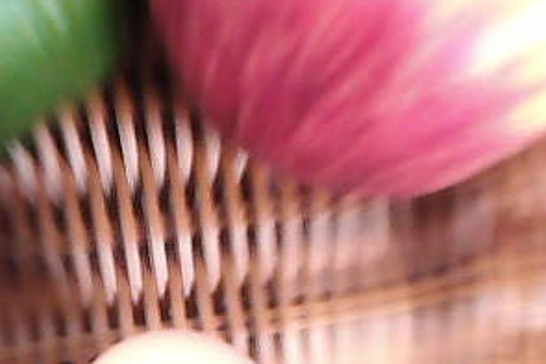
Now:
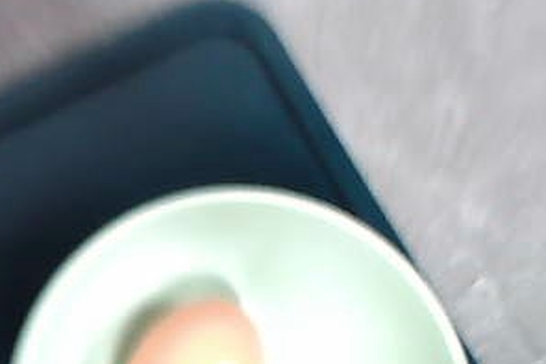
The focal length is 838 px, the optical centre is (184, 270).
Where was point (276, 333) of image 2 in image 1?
out of view
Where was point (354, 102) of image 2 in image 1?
out of view
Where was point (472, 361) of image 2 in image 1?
out of view
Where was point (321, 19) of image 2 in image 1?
out of view
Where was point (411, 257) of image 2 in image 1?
out of view
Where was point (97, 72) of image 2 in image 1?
out of view
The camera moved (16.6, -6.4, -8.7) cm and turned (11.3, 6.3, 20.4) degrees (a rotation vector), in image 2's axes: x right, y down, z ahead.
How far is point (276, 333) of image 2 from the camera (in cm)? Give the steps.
Same point in image 1: out of view, so can't triangulate
Depth by eye: about 30.2 cm
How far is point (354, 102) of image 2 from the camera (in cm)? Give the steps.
Same point in image 1: out of view, so can't triangulate
Depth by eye: about 33.8 cm
